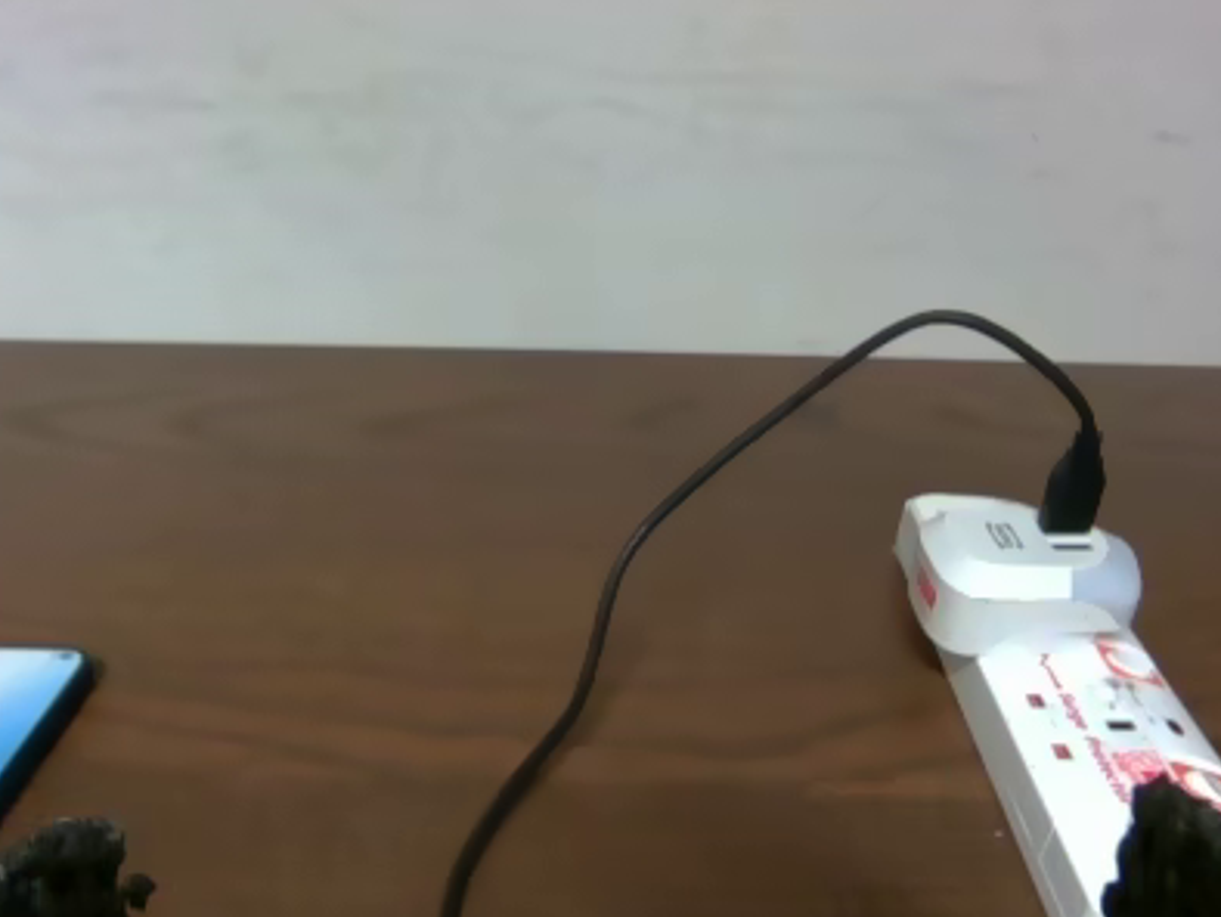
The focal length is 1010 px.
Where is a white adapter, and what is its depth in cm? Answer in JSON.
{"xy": [1021, 593], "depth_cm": 32.3}
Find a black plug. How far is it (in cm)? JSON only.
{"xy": [1076, 481], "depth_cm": 32.9}
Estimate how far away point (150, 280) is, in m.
0.593
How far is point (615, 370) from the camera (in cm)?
58.6
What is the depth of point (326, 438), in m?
0.513
